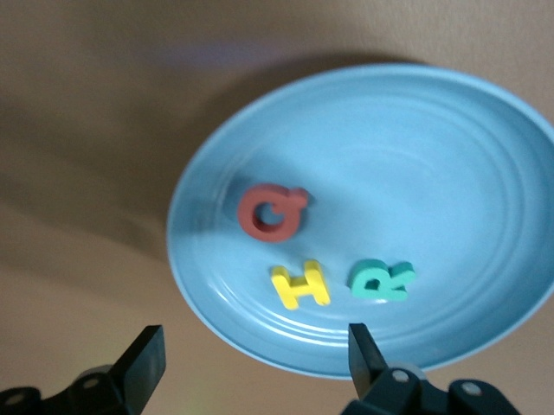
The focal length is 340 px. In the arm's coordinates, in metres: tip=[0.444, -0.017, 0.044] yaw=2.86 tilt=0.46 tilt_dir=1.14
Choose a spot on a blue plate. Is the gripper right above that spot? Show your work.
Blue plate: pixel (450, 156)
Spot straight below the gripper: (265, 270)
Gap right in the picture ≈ 0.088 m
Gap up in the picture ≈ 0.076 m
Picture right, in the arm's axes = (cos(yaw), sin(yaw)) = (cos(2.86), sin(2.86)) = (-0.961, 0.278)
Picture up, in the arm's axes = (-sin(yaw), cos(yaw)) = (-0.278, -0.961)
Move = gap right × picture right + gap up × picture up = 0.088 × (-0.961, 0.278) + 0.076 × (-0.278, -0.961) = (-0.106, -0.049) m
Goal = tip + move = (0.444, -0.017) + (-0.106, -0.049) = (0.338, -0.066) m
Length of the move = √((-0.106)² + (-0.049)²) = 0.117 m
Lined up (within 0.02 m)? 0.117 ≥ 0.02, so no
